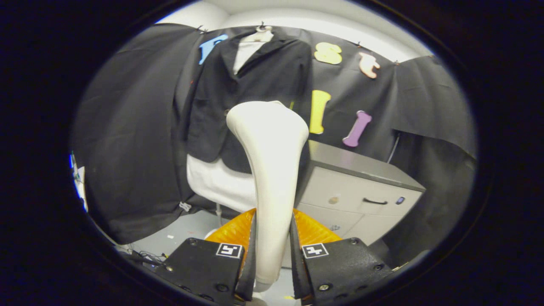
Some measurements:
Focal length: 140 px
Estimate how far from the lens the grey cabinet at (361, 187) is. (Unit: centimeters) Roughly 36.8 cm
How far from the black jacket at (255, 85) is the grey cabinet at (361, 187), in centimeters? Roughly 51.1 cm
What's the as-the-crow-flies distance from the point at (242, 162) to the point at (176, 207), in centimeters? Roughly 98.7 cm
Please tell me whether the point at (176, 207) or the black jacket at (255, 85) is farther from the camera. The point at (176, 207)
